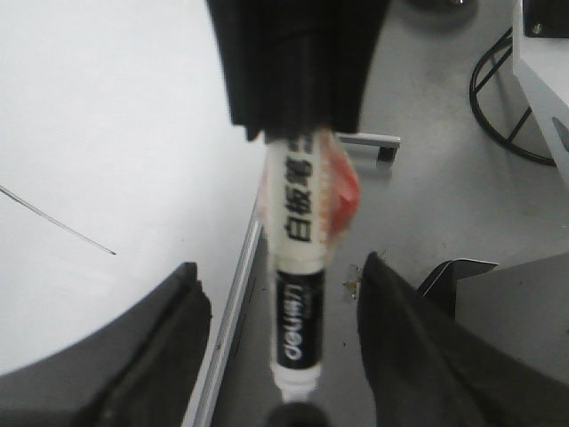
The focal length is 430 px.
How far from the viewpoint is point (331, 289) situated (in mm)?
1153

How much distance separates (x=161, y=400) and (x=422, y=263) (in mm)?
1188

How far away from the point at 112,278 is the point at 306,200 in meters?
0.28

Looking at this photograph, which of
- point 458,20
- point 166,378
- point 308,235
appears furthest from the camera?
point 458,20

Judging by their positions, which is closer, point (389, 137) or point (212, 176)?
point (212, 176)

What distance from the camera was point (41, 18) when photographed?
326 millimetres

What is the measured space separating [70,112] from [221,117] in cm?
14.6

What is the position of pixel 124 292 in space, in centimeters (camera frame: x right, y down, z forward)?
(-12.9, 7.9, 35.0)

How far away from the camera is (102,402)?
2.43 inches

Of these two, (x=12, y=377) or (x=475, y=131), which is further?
(x=475, y=131)

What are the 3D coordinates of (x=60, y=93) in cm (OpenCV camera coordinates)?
(-16.9, -7.5, 33.1)

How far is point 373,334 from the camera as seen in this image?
107 millimetres

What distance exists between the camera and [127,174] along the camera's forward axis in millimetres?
361

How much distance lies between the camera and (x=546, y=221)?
1.20 meters

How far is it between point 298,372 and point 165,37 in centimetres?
35.1

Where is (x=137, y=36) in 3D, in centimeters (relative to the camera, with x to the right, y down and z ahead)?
(-12.7, -13.4, 37.7)

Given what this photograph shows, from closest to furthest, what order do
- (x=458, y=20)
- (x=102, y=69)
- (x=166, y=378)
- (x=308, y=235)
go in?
(x=166, y=378), (x=308, y=235), (x=102, y=69), (x=458, y=20)

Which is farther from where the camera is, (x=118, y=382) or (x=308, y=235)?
(x=308, y=235)

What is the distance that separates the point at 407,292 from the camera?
0.10 metres

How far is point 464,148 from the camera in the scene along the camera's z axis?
1.35 m

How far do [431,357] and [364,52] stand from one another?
5.9 centimetres

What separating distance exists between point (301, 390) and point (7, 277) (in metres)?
0.25

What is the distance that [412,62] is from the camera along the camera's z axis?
5.021ft
